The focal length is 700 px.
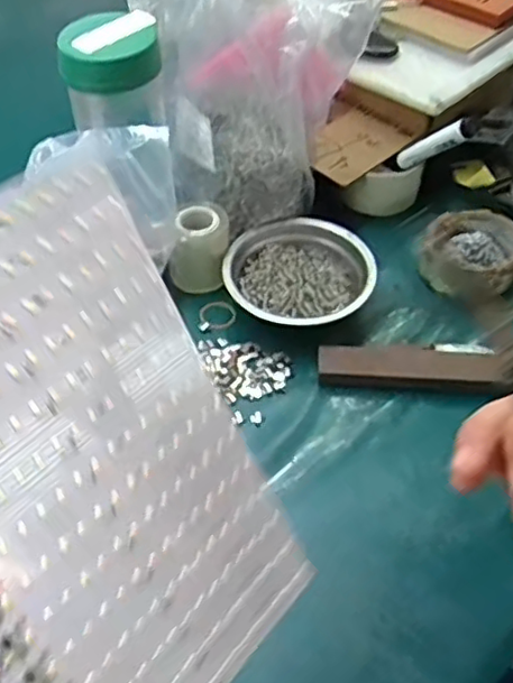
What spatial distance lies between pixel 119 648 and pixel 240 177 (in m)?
0.452

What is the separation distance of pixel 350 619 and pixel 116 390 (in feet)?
0.849

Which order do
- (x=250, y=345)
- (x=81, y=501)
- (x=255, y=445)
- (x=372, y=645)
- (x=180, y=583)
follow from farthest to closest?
(x=250, y=345), (x=255, y=445), (x=372, y=645), (x=180, y=583), (x=81, y=501)

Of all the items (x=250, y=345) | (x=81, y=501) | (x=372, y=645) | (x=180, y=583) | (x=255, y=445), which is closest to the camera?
(x=81, y=501)

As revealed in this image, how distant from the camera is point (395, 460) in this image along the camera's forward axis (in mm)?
550

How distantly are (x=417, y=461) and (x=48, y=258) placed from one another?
367 millimetres

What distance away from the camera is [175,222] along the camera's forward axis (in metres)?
0.618

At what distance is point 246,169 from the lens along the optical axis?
633mm

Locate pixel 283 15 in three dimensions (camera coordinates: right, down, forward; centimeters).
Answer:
(1.8, -24.5, 54.1)

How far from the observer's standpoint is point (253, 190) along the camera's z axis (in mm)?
642

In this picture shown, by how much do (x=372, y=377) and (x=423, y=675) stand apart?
228mm

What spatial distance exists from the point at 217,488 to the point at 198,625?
62 mm

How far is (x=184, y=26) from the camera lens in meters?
0.586

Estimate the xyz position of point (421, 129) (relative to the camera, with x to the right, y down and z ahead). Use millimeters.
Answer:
(163, -212, 736)

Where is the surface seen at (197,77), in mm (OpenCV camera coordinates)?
(-53, -229, 615)

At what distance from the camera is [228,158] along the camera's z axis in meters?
0.629

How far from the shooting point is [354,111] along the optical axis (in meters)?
0.774

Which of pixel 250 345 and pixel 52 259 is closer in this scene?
pixel 52 259

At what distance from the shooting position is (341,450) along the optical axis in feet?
1.793

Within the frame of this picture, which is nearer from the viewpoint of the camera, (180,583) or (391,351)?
(180,583)

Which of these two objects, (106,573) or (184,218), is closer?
(106,573)

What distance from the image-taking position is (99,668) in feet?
0.885

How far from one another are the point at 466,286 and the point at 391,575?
0.286 meters
